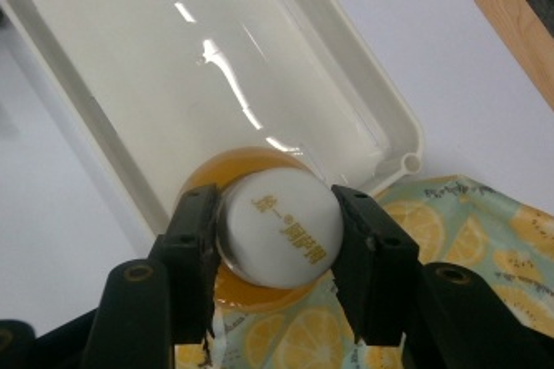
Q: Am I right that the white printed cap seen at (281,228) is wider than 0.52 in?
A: Yes
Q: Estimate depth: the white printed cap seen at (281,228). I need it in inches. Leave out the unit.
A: 3.6
